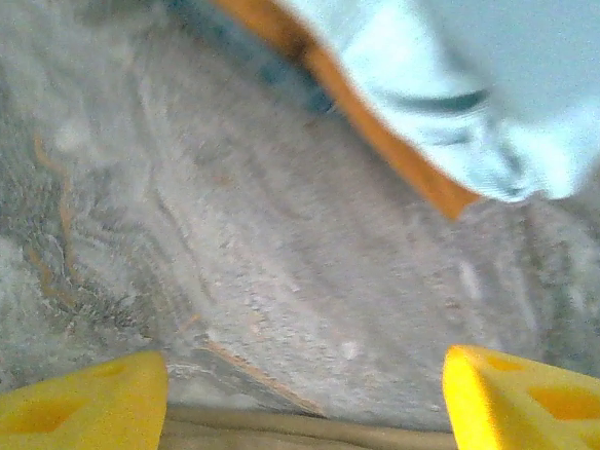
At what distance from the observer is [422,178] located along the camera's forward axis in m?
0.224

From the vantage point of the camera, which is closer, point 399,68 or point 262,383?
point 399,68

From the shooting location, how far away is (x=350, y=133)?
239 mm

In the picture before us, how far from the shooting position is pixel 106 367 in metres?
0.082

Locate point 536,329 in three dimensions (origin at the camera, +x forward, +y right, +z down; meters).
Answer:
(0.331, 0.195, 0.086)

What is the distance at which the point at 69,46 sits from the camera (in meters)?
0.164

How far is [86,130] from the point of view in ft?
0.546

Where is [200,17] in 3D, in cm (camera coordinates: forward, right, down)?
(18.1, -4.5, -9.5)

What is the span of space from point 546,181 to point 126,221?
0.598 ft

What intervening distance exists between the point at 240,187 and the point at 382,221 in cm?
9.5

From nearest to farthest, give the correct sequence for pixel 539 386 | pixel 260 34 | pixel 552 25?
pixel 539 386
pixel 552 25
pixel 260 34

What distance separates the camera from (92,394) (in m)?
0.070

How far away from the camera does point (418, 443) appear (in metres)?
0.254

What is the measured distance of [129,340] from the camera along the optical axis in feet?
0.563

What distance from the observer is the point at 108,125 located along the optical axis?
0.171 meters

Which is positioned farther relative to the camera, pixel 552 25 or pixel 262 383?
pixel 262 383

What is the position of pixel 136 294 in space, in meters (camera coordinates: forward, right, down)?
(0.174, -0.071, 0.030)

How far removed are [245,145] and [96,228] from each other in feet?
0.262

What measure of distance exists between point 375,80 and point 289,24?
4.6 cm

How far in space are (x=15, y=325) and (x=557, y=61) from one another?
0.230m

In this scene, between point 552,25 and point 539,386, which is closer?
point 539,386

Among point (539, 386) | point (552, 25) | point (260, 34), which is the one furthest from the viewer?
point (260, 34)

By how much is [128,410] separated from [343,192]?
177 mm
